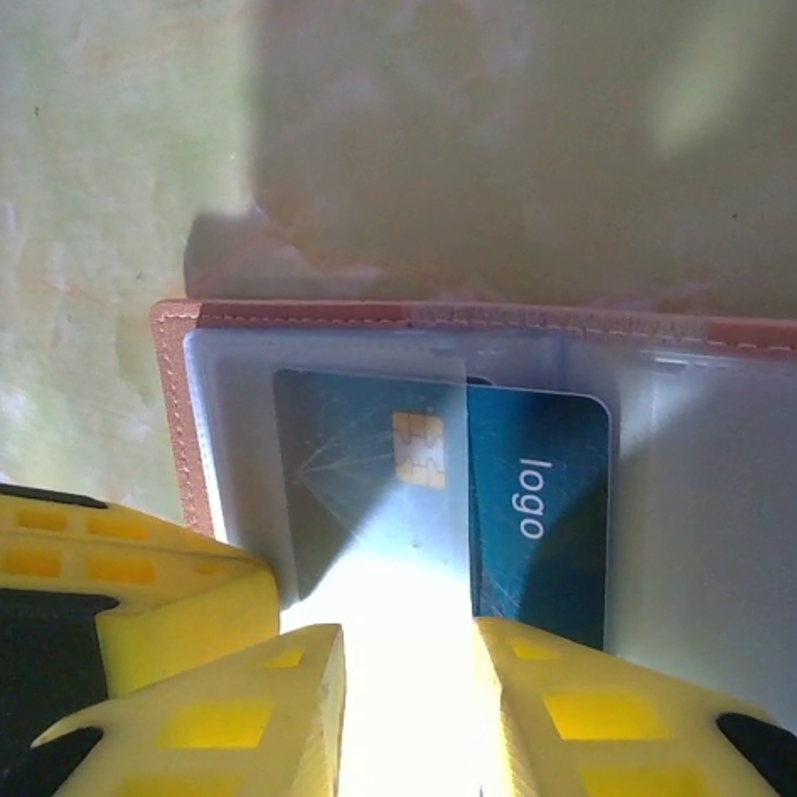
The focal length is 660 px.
Does the direction the gripper faces take it within 1 centimetre of the blue credit card seen at <374, 445>? True or false?
Answer:
False.
State the lateral offset of the card holder seen at <770, 545> with respect to the gripper tips.
Answer:
Right: 4.5 centimetres.
Ignoring left-right and up-down, how far ahead of the fingers along the gripper's pointing direction is the blue credit card seen at <374, 445>?
Answer:
About 2.0 centimetres.
